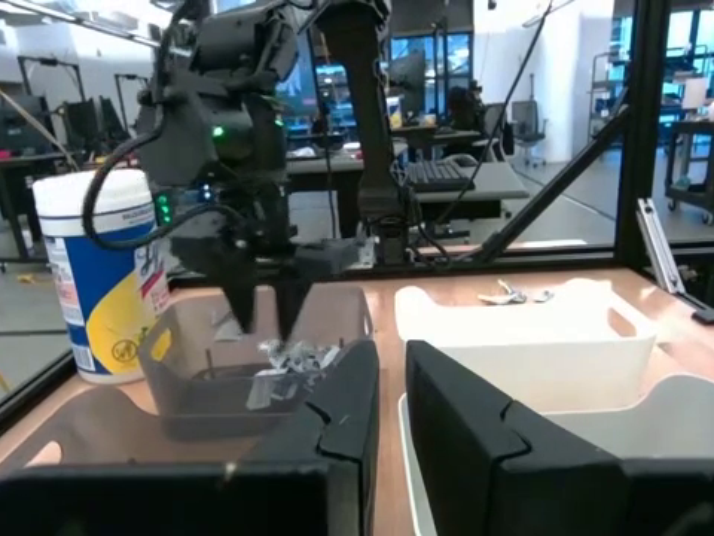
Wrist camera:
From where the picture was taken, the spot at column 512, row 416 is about 6.9 centimeters away.
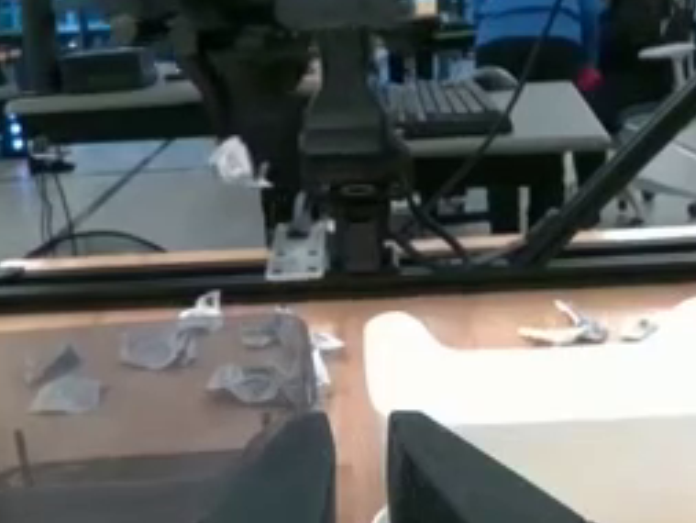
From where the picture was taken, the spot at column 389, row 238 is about 78.2 centimeters away.
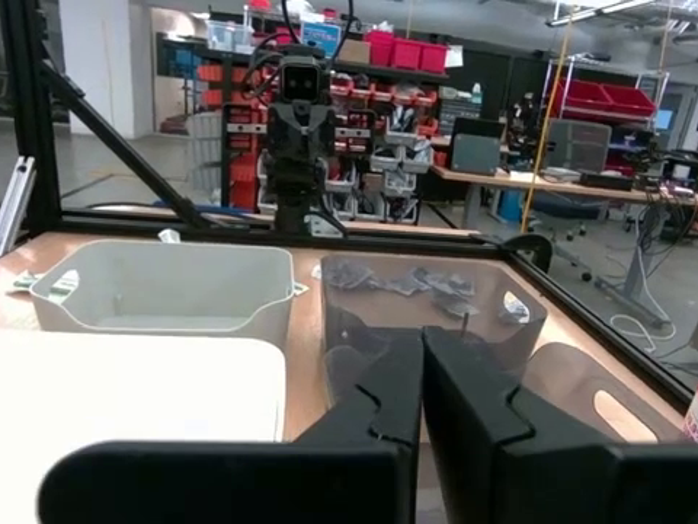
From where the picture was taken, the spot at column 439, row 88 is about 259.1 centimeters away.
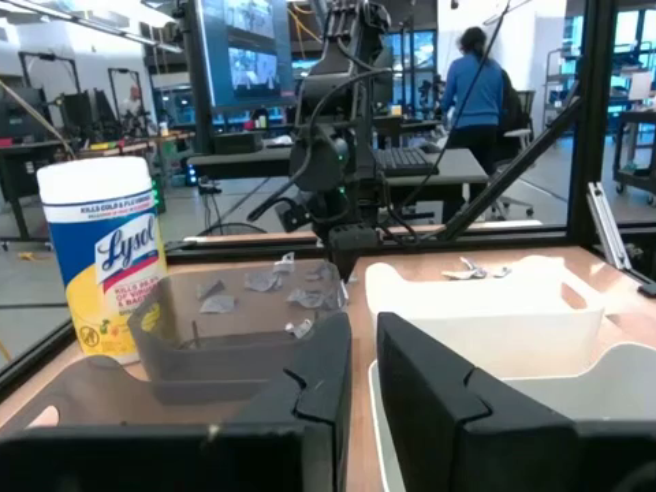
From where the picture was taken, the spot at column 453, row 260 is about 71.2 centimeters away.
